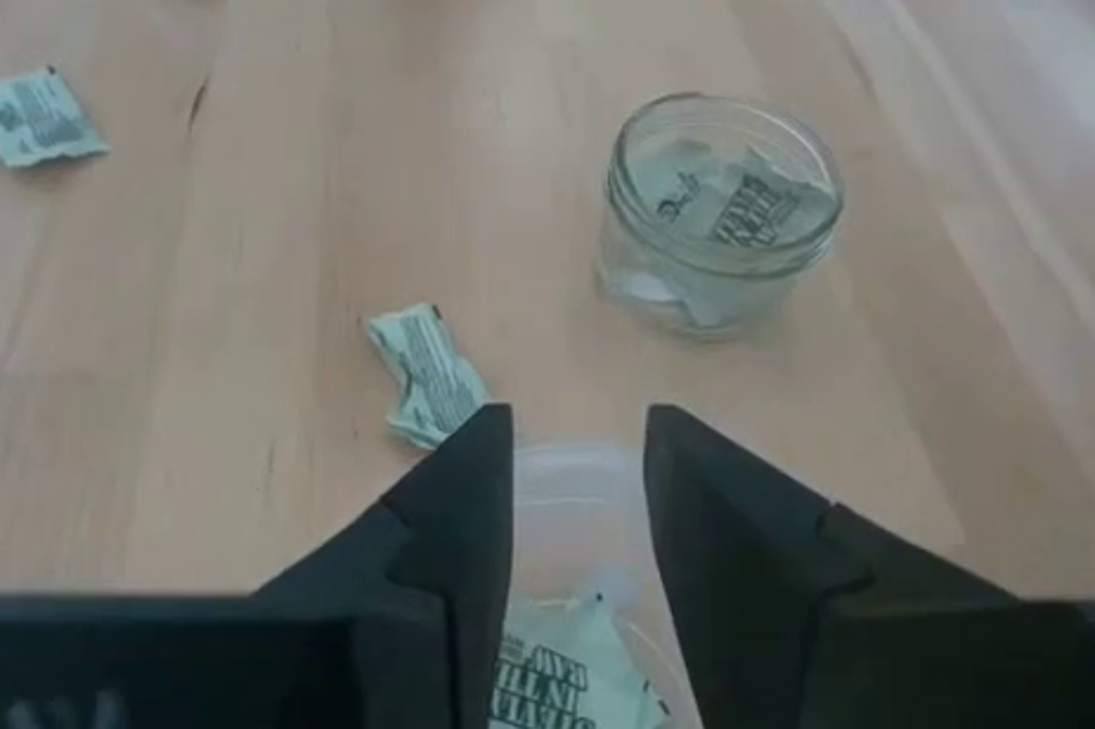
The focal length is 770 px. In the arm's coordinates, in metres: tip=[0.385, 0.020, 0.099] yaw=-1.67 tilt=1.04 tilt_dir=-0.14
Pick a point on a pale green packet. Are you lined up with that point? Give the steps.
Pale green packet: at (36, 128)
Where the gripper would land if lowered vertically: (534, 653)
Offset right in the image: about -0.185 m
Offset up in the image: about 0.183 m
Image right, in the arm's axes = (cos(yaw), sin(yaw)) = (cos(-1.67), sin(-1.67)) = (-0.099, -0.995)
Image up, in the arm's axes = (-sin(yaw), cos(yaw)) = (0.995, -0.099)
Move = offset right * image right + offset up * image up = -0.185 * (-0.099, -0.995) + 0.183 * (0.995, -0.099) = (0.200, 0.166) m
New position = tip + move = (0.385, 0.020) + (0.200, 0.166) = (0.585, 0.186) m
Length of the move = sqrt(0.200^2 + 0.166^2) = 0.260 m
Lined up (within 0.02 m)? 0.260 >= 0.02, so no
